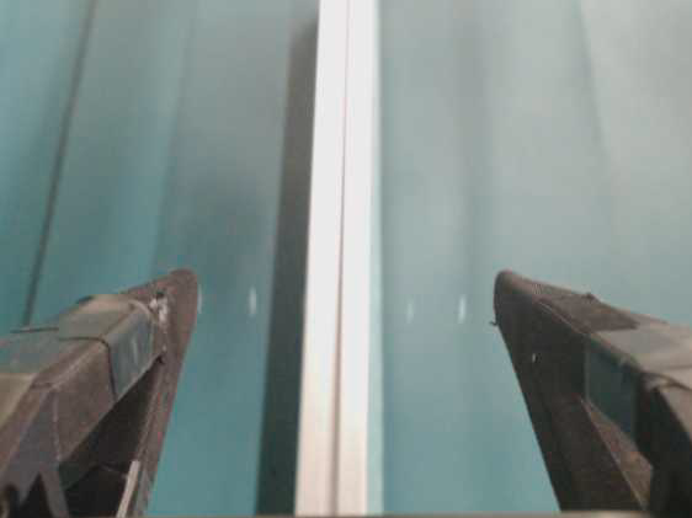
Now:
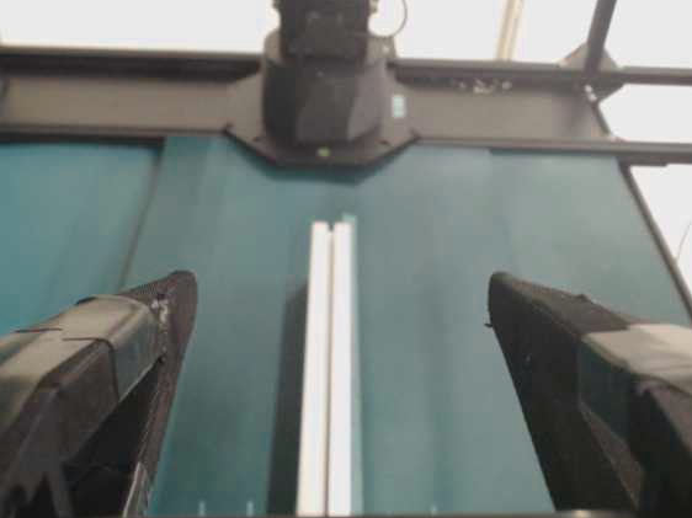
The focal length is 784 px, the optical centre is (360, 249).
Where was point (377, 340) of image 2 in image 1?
[401, 95]
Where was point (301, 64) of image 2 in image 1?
out of view
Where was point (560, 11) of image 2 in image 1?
out of view
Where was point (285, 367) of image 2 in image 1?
[292, 128]
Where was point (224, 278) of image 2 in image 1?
[218, 15]
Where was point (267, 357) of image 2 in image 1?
[272, 115]
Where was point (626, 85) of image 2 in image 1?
out of view
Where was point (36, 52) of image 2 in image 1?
out of view
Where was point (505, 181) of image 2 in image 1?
out of view
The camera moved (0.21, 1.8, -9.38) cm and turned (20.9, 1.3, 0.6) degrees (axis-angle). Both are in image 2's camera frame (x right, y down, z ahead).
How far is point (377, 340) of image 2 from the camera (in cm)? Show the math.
Match in image 1: (401, 95)
Lens distortion: small
Without the rotation = (401, 95) rotated by (-20.9, -1.3, -0.6) degrees = (383, 384)
Disparity in y = 384 − 340 = 44 px
Pixels from centre = 384 − 249 = 135 px
Depth = (focal length × move down − pixels from centre × move ahead) / disparity = (784 × 1.8 − 135 × (-9.38)) / 44 = (1411.2 − (-1266.3)) / 44 = 2677.5 / 44 = 60.9 cm
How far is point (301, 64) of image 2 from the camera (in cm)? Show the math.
Match in image 1: out of view, so can't triangulate
Depth ≈ 75.8 cm
